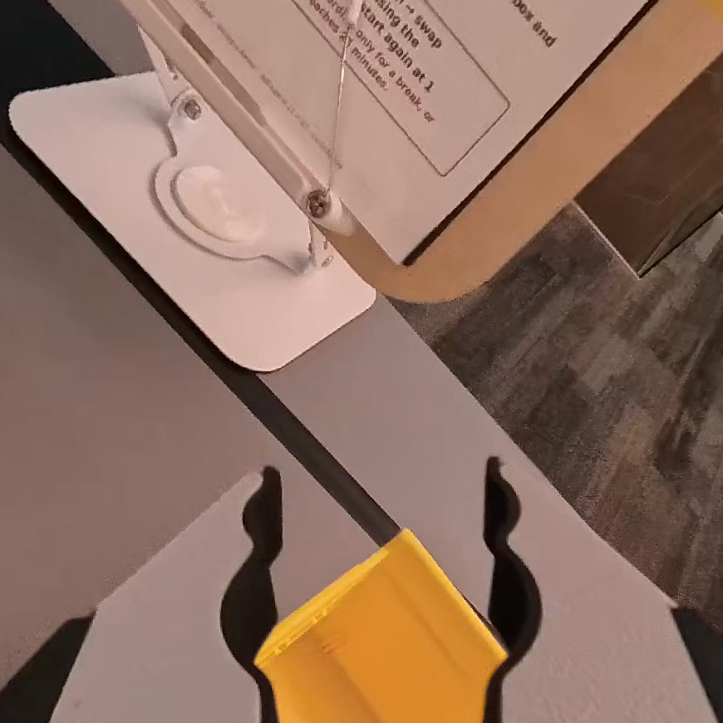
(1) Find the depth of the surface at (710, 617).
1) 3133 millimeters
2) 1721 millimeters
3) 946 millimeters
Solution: 2
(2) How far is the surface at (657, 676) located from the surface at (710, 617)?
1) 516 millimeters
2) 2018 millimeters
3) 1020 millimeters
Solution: 2
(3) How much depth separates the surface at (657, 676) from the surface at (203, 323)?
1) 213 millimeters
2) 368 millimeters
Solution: 2
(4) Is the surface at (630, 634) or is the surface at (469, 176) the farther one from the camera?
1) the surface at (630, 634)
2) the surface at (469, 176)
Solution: 2
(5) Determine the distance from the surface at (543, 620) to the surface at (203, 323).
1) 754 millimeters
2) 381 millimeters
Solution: 2
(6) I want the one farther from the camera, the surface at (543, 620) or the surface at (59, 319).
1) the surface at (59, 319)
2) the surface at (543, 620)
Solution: 1
